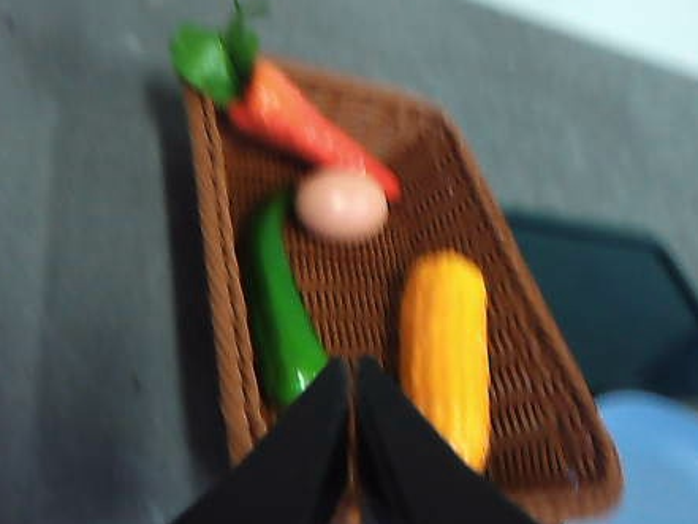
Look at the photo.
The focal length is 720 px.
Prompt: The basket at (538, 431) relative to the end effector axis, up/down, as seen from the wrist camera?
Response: down by 170 mm

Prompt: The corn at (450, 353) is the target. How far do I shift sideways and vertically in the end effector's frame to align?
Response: right by 48 mm; down by 125 mm

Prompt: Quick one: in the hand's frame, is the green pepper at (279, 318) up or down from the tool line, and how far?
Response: down by 99 mm

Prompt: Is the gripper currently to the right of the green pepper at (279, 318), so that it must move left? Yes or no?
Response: yes

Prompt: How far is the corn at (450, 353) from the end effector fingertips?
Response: 244 mm

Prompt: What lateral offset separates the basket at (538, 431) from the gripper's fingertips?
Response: right by 95 mm

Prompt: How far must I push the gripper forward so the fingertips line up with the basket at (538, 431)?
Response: 202 mm

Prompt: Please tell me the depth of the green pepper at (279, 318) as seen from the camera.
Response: 340 mm

